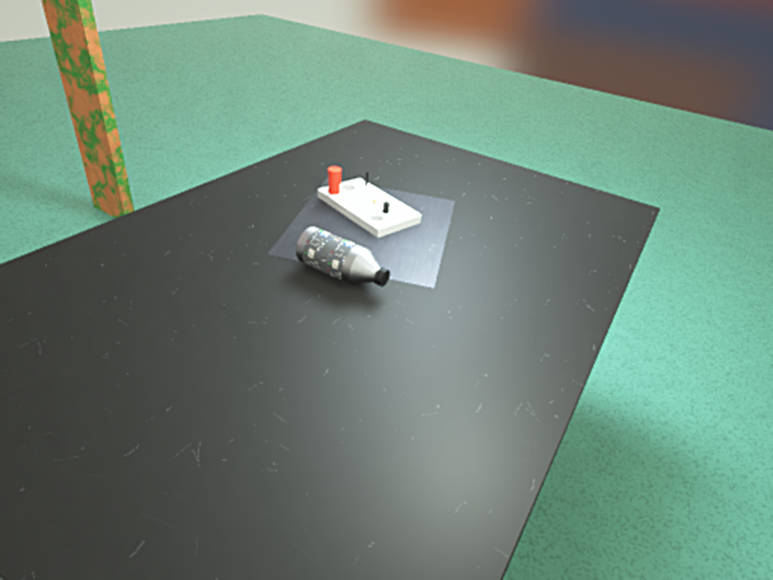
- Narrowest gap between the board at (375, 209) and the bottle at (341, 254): 5 inches
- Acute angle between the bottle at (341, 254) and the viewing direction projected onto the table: 62 deg
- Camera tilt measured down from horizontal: 36 deg
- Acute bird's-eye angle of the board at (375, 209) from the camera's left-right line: 49 deg
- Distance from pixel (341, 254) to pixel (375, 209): 10 inches
